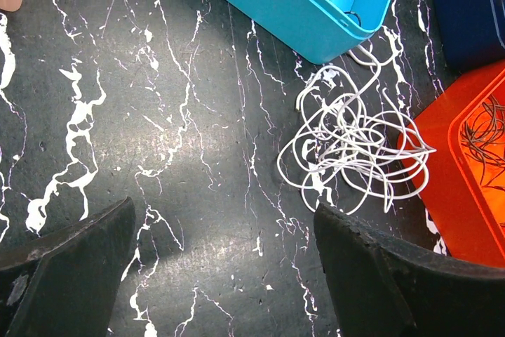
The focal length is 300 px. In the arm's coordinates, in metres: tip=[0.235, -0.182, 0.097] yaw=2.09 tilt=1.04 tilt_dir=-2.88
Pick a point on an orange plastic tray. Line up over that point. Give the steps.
Orange plastic tray: pixel (468, 210)
Spot straight below the gripper: (179, 206)
Offset right in the picture ~ 0.269 m
Offset up in the picture ~ -0.005 m
Picture right, in the arm's axes = (cos(yaw), sin(yaw)) = (cos(2.09), sin(2.09)) = (-0.496, 0.868)
Picture up, in the arm's axes = (-sin(yaw), cos(yaw)) = (-0.868, -0.496)
Move = offset right * picture right + offset up * picture up = 0.269 * (-0.496, 0.868) + (-0.005) * (-0.868, -0.496) = (-0.129, 0.236) m
Goal = tip + move = (0.235, -0.182) + (-0.129, 0.236) = (0.106, 0.054) m
Distance to move = sqrt((-0.129)**2 + 0.236**2) = 0.269 m
Lined up to begin with (within 0.02 m)? 0.269 >= 0.02, so no
